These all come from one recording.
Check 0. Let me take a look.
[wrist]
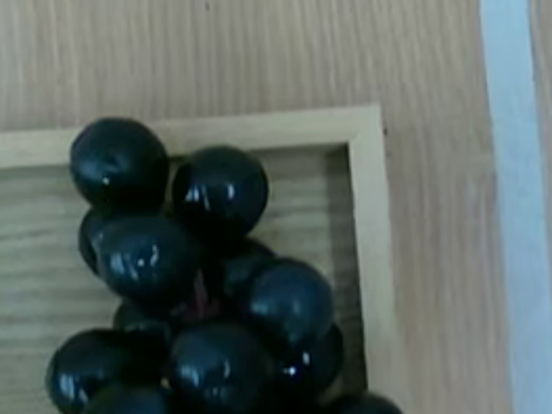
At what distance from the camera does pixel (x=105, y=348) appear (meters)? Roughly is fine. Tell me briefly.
Somewhere near 0.16 m.
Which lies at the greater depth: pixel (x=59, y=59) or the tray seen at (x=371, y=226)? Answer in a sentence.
It would be pixel (x=59, y=59).
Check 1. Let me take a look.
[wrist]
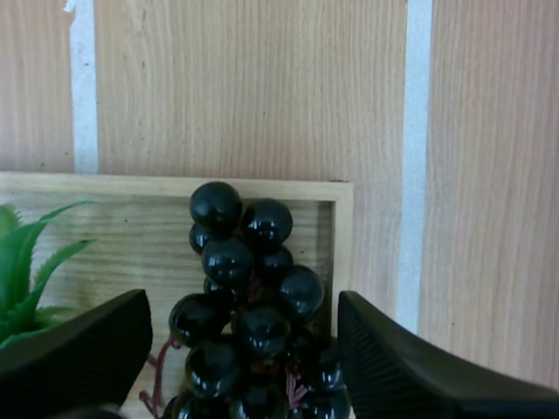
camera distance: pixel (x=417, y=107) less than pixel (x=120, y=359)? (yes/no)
no
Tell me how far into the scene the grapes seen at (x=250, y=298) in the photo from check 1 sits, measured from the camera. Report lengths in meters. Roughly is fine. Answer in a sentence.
Its depth is about 0.14 m.
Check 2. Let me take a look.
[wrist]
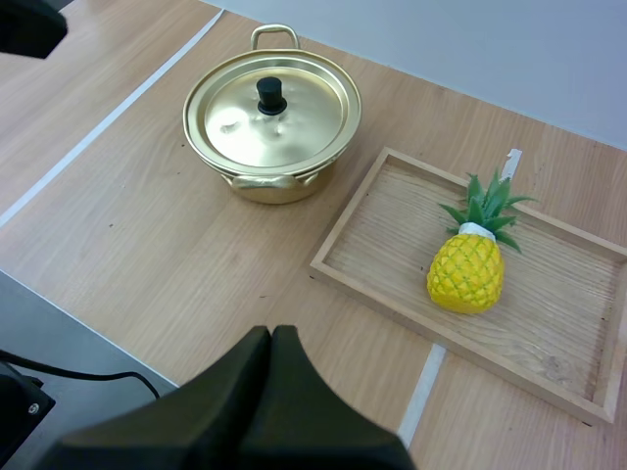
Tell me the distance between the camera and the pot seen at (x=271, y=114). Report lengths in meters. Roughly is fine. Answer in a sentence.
It's 0.35 m away.
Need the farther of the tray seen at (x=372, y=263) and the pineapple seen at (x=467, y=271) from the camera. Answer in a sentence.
The tray, it's more distant.
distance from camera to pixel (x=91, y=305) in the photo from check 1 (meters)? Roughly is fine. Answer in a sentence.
It's 0.17 m away.
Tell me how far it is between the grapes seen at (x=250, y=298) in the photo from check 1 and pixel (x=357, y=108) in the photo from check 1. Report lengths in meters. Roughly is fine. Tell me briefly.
About 0.10 m apart.
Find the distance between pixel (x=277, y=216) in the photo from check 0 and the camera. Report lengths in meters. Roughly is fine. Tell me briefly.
Somewhere near 0.20 m.
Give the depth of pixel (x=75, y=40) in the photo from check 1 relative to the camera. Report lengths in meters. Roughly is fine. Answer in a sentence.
That's 0.16 m.
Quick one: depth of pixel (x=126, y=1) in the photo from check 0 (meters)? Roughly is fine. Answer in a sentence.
It's about 0.22 m away.
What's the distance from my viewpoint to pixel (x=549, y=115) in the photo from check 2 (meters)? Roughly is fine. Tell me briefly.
0.44 m or so.
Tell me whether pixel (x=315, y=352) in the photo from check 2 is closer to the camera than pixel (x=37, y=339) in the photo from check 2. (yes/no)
yes
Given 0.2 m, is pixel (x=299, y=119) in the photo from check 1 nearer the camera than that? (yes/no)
yes
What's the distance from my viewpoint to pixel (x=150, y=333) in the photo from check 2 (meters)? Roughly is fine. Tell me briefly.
0.34 m.
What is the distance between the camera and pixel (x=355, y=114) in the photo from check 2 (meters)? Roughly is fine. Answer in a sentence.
I'd estimate 0.36 m.
